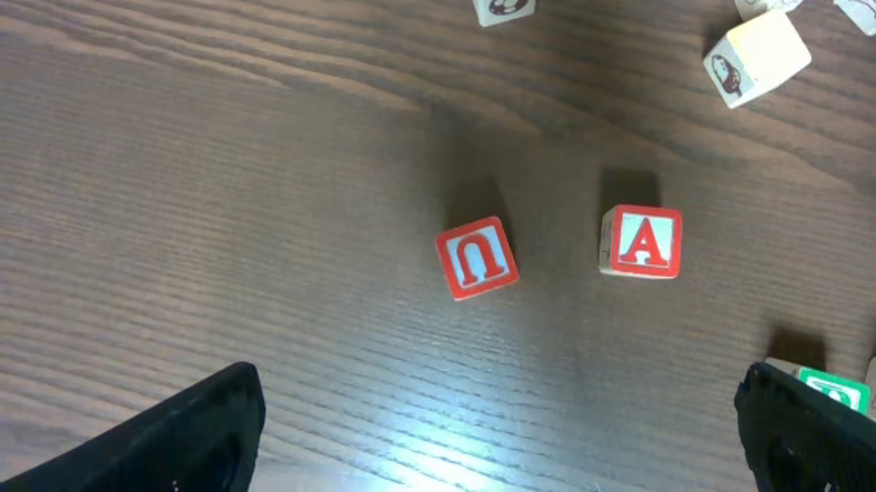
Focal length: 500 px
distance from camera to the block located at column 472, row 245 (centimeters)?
21.9 cm
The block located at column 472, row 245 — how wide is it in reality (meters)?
0.030 m
